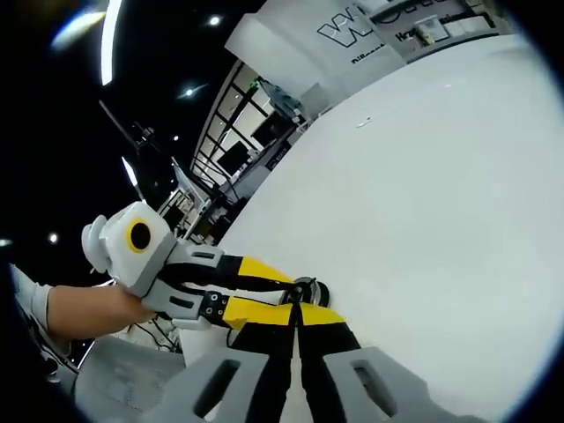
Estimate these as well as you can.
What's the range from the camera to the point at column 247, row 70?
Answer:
Around 265.4 cm.
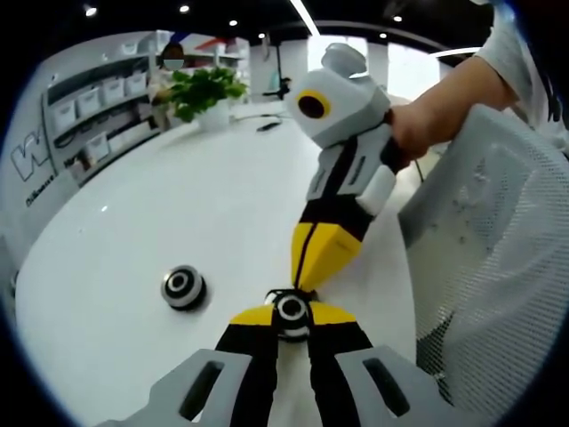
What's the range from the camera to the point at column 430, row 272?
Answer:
Around 99.7 cm.
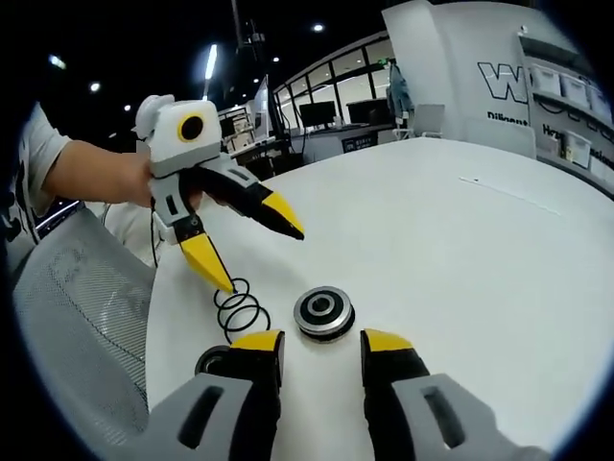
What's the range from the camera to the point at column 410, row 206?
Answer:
Around 27.0 cm.
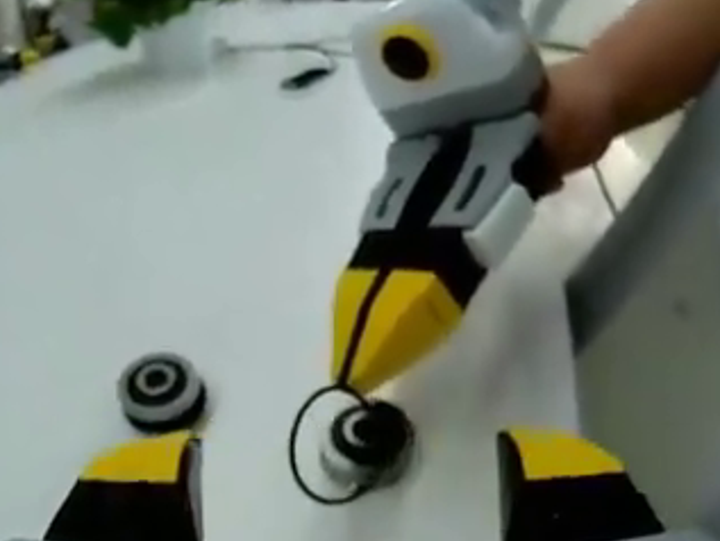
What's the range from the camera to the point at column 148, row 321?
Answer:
Around 27.1 cm.
